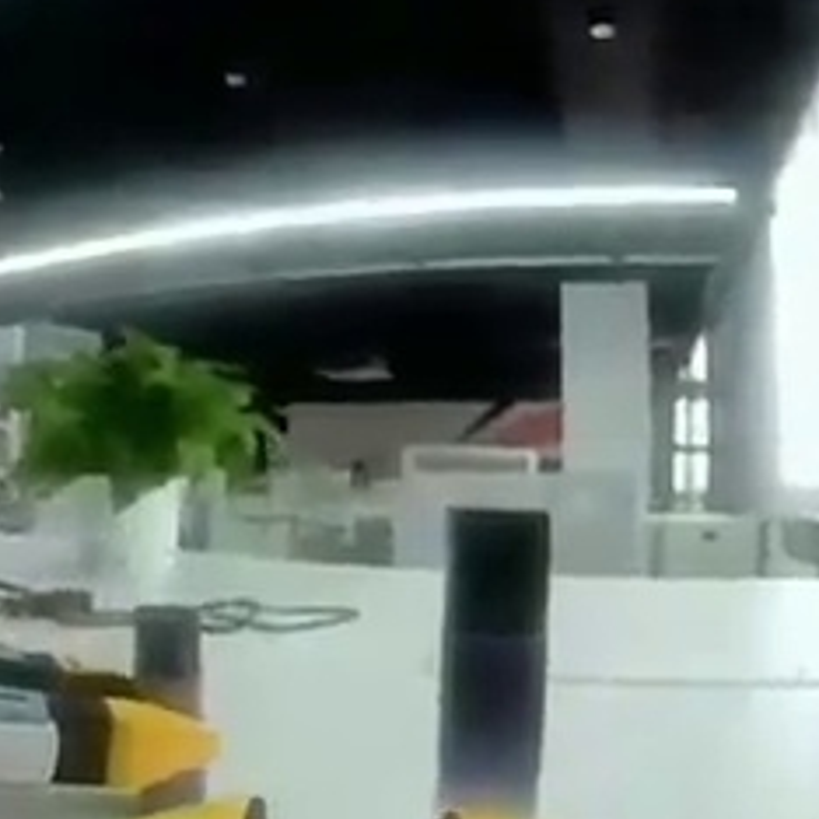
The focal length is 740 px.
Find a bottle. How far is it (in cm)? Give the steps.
Pixel: (495, 642)
Edge pixels: (444, 657), (545, 662)
Apparent size = √((545 − 444)² + (662 − 657)²) = 101 px
Real size ≈ 2.9 cm
Depth = focal length × real size / apparent size = 740 × 2.9 / 101 = 21.2 cm
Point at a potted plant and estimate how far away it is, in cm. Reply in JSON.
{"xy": [134, 432], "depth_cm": 84.0}
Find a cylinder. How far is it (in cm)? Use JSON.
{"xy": [166, 652], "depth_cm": 25.3}
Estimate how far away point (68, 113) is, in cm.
298.2
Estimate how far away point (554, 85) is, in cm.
292.9
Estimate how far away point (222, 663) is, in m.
0.504
